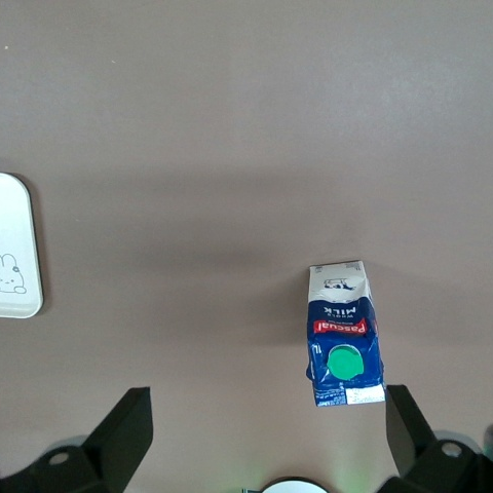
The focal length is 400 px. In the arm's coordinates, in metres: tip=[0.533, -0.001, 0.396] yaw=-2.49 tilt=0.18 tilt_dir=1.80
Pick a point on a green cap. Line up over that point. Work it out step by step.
Green cap: pixel (344, 359)
Where the gripper would land: (305, 212)
Offset right in the image ≈ 0.044 m
Offset up in the image ≈ -0.105 m
Image right, in the arm's axes = (cos(yaw), sin(yaw)) = (cos(-2.49), sin(-2.49)) = (-0.795, -0.606)
Image up, in the arm's axes = (-sin(yaw), cos(yaw)) = (0.606, -0.795)
Move = offset right × image right + offset up × image up = 0.044 × (-0.795, -0.606) + (-0.105) × (0.606, -0.795) = (-0.099, 0.057) m
New position = tip + move = (0.533, -0.001) + (-0.099, 0.057) = (0.434, 0.056) m
Length of the move = √((-0.099)² + 0.057²) = 0.114 m
Already lined up (within 0.02 m)? 0.114 ≥ 0.02, so no
